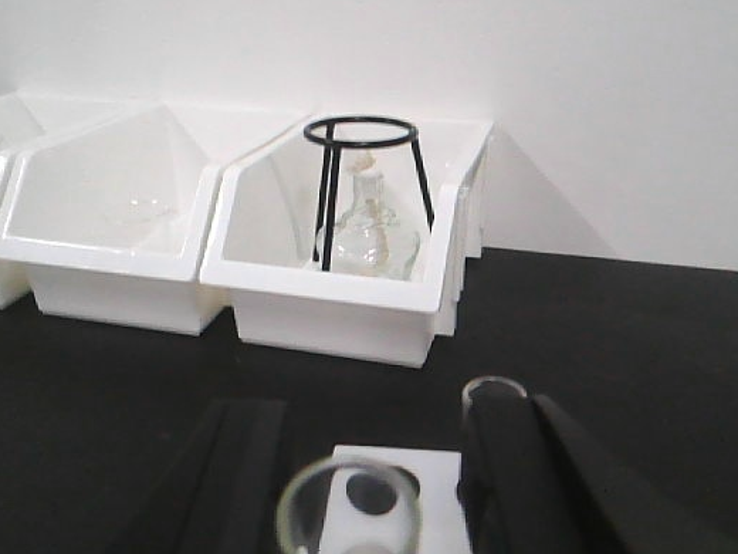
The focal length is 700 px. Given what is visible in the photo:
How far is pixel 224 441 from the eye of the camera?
10.0 centimetres

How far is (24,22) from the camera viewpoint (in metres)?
0.665

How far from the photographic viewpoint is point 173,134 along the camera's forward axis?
2.145ft

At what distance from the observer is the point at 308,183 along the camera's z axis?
57.1cm

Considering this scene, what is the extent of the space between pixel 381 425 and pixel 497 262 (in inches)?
9.69

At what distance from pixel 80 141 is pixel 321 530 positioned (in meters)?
0.521

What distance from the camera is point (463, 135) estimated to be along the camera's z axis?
58.4 centimetres

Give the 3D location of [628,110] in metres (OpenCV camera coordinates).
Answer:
(0.206, -0.133, 0.557)

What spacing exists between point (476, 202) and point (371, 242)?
0.352 feet

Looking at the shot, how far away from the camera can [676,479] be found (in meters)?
0.362

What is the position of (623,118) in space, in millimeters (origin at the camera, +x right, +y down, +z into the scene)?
(203, -127, 560)

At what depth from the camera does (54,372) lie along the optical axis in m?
0.452

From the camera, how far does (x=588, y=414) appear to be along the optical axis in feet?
1.347

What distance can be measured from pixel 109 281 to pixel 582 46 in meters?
0.394

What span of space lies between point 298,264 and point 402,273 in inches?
3.77

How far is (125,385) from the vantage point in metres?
0.438

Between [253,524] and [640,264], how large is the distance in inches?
22.39

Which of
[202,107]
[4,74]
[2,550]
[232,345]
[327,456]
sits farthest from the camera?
[4,74]

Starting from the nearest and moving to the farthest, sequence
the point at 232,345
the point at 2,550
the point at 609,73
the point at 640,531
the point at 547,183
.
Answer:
the point at 640,531 → the point at 2,550 → the point at 232,345 → the point at 609,73 → the point at 547,183

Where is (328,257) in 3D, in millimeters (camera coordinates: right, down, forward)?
(-28, -13, 482)

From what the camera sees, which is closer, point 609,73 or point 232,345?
point 232,345

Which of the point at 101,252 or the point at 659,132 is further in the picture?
the point at 659,132
